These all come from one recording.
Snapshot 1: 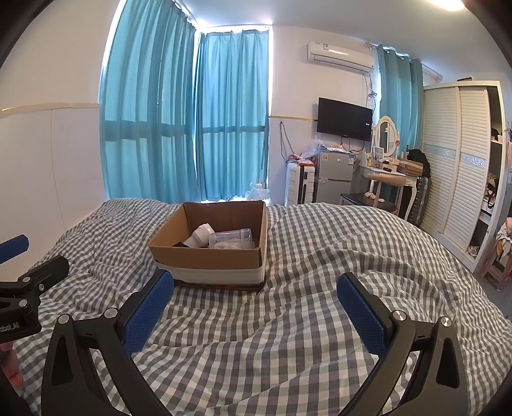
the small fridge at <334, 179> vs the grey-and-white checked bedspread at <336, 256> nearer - the grey-and-white checked bedspread
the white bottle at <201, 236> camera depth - 0.4 m
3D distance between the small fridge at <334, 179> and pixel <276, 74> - 1.5 m
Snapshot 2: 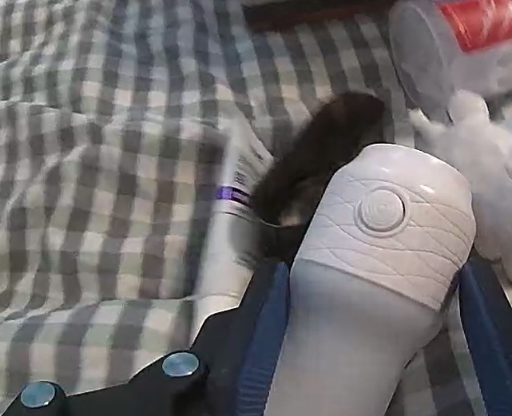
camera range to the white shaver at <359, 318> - 0.1 m
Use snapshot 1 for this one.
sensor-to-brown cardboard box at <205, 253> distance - 0.3 m
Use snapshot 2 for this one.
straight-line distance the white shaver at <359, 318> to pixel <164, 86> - 0.2 m
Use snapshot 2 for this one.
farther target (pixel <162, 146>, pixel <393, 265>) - pixel <162, 146>
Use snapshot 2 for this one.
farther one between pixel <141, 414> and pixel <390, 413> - pixel <390, 413>
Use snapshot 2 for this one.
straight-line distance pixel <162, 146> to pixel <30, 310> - 0.1 m
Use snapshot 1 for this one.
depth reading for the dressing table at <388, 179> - 1.3 m
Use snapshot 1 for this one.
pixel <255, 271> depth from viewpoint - 0.3 m
